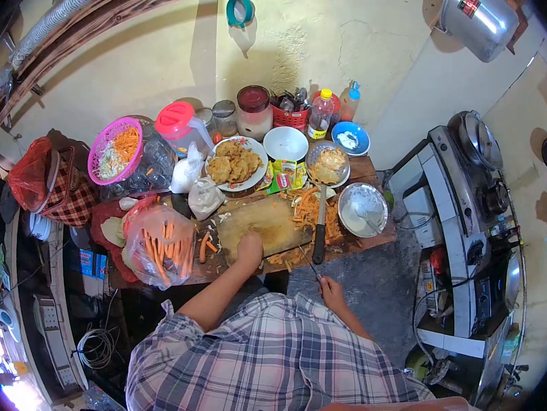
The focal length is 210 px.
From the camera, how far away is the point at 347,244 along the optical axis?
0.672m

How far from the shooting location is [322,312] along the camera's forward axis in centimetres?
39.0

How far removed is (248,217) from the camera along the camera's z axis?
0.679 m

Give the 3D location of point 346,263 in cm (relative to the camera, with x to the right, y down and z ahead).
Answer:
(54.1, 42.9, 145.1)

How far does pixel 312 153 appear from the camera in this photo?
71.6 centimetres

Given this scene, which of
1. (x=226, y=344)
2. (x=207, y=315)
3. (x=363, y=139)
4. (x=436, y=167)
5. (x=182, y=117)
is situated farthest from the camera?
(x=436, y=167)

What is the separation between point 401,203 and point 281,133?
1437 mm

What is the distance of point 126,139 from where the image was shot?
0.611 m

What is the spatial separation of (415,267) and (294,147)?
5.084 ft

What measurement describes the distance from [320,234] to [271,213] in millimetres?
192

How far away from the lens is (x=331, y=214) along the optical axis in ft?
2.241

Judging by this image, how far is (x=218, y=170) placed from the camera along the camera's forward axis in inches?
26.13

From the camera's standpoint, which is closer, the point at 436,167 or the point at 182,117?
the point at 182,117

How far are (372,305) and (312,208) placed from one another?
122.9 centimetres

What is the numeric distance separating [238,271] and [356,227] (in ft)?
1.386

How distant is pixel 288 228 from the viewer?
0.660 metres

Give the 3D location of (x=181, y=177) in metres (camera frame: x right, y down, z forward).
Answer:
(-0.287, -0.085, 0.610)

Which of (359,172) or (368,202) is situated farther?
(359,172)

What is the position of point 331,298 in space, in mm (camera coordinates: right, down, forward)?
(156, 252, 518)

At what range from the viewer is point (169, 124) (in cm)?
54.4

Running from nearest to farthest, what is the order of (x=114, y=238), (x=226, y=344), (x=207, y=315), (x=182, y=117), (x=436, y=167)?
(x=226, y=344) < (x=207, y=315) < (x=182, y=117) < (x=114, y=238) < (x=436, y=167)

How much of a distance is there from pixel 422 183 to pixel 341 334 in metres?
1.522
